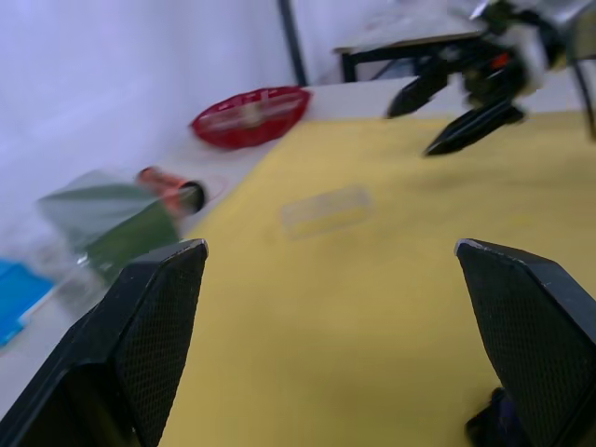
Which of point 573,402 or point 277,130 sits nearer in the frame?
point 573,402

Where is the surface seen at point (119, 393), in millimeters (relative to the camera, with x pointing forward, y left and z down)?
(57, 28, 26)

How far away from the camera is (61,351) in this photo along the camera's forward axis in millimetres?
56

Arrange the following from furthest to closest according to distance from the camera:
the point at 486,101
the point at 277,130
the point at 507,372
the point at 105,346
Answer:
the point at 277,130 → the point at 486,101 → the point at 507,372 → the point at 105,346

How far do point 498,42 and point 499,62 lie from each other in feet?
0.06

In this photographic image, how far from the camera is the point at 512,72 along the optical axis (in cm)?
31.2

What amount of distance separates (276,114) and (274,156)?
10.5cm

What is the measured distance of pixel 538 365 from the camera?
0.220 feet

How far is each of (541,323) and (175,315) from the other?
70 millimetres

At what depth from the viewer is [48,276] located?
0.46m

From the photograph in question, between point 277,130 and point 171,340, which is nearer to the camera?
point 171,340

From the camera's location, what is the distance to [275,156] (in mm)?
603

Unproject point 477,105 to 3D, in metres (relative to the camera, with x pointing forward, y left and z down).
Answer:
(0.333, -0.162, -0.108)

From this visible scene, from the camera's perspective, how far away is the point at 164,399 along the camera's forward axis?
0.231 feet

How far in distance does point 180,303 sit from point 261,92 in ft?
2.31

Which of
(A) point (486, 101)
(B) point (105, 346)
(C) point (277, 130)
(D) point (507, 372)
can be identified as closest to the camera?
(B) point (105, 346)

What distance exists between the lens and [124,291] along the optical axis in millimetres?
66

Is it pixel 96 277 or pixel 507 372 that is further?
pixel 96 277

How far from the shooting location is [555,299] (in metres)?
0.06

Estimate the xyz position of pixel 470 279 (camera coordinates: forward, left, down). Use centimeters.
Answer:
(9.4, -4.4, 1.4)

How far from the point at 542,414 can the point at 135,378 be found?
7.1 cm

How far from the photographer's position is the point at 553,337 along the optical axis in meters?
0.06
